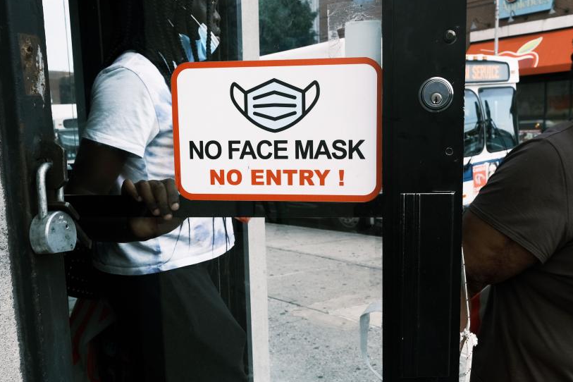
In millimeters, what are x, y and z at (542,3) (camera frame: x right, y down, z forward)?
(8756, -6410, 20029)

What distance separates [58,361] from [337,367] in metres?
2.97

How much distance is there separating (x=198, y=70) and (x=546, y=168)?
0.96 m

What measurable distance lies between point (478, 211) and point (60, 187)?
1.07 meters

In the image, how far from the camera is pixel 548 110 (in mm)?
19798

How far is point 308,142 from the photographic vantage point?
1069 mm

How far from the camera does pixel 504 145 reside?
8.49m

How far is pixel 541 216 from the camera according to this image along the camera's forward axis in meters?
1.49

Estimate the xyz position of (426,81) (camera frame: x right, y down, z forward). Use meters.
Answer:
(0.24, -0.19, 1.00)

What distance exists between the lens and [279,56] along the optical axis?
1.14 meters

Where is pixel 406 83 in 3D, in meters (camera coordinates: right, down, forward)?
(0.21, -0.18, 1.01)

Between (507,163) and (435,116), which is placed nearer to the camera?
(435,116)

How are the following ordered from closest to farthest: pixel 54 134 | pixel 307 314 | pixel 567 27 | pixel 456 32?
pixel 456 32
pixel 54 134
pixel 307 314
pixel 567 27

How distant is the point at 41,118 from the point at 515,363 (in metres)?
1.33

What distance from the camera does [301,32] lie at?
1.17m

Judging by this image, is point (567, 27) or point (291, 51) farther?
point (567, 27)

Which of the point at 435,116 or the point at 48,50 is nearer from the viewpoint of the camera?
the point at 435,116

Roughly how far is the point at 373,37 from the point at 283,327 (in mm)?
3965

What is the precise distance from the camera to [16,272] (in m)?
1.11

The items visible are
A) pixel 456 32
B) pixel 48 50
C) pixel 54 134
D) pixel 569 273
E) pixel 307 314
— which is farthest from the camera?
pixel 307 314

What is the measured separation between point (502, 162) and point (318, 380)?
8.04 feet

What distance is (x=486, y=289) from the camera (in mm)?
1828

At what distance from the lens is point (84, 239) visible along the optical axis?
119 centimetres
